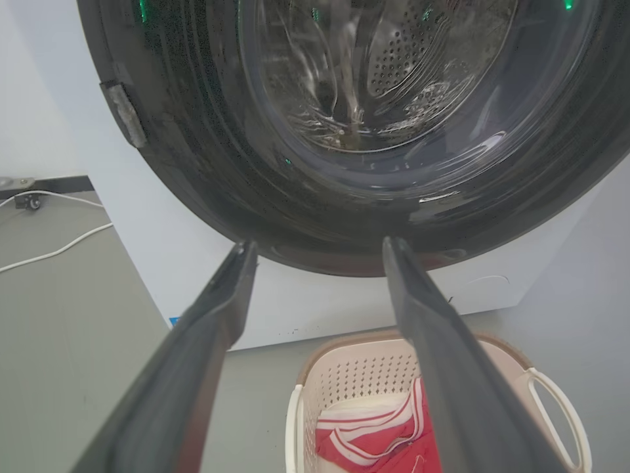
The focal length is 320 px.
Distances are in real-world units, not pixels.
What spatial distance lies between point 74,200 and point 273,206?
91.6cm

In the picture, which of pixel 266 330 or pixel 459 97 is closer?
pixel 459 97

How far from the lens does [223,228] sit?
12.54 inches

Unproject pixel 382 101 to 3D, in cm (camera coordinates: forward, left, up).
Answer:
(34.0, -7.3, 14.7)

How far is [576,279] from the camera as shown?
0.677 m

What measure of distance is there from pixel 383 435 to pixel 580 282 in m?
0.565

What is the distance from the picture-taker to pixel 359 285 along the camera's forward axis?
0.475m

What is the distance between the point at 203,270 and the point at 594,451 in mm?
621

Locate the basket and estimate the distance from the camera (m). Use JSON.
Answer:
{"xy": [370, 378], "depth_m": 0.485}

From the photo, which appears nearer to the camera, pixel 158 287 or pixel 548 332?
pixel 158 287

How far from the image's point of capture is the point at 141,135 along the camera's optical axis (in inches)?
9.55

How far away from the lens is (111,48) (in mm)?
207

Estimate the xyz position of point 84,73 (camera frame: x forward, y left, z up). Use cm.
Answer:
(23.4, 17.1, 12.1)

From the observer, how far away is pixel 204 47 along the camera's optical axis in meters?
0.227

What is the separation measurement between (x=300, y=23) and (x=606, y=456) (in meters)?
0.693

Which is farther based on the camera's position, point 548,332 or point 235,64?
point 548,332

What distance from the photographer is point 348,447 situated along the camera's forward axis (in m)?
0.442

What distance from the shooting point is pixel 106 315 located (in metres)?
0.655
